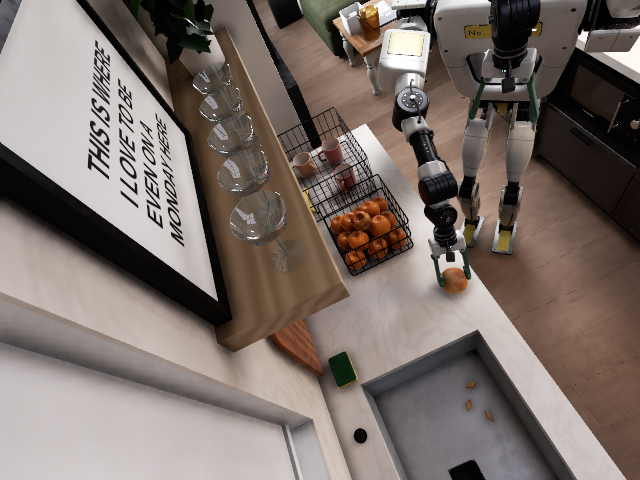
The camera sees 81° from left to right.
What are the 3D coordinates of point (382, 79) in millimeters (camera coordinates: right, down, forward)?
(201, -516, 1205)

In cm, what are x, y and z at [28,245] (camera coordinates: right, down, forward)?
(-28.2, 0.5, 36.3)

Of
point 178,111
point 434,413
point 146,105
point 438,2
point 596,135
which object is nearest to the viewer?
point 146,105

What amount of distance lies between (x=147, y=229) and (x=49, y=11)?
1.242ft

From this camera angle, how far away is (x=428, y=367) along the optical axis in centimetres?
129.0

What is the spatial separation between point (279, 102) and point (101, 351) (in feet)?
4.42

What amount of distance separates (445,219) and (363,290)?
418 mm

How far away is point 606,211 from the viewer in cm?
201.8

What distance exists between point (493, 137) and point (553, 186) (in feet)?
1.83

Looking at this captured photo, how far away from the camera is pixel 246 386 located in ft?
2.23

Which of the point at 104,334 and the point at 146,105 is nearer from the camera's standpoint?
the point at 104,334

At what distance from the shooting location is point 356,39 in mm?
2990

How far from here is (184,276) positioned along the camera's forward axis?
1.934ft

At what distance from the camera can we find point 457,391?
1.26 meters

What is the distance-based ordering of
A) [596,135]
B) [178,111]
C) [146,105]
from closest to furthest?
[146,105], [178,111], [596,135]

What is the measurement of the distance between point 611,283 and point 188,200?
2.13 metres

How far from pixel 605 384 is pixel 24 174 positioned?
2.21m

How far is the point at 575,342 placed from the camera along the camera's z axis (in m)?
1.84

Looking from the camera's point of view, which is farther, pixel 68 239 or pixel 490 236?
pixel 490 236

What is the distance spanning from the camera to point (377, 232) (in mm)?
1321

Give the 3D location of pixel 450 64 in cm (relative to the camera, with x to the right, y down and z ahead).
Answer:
(47.0, -63.1, 134.9)

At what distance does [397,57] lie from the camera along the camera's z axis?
1.16 m

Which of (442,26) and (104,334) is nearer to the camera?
(104,334)
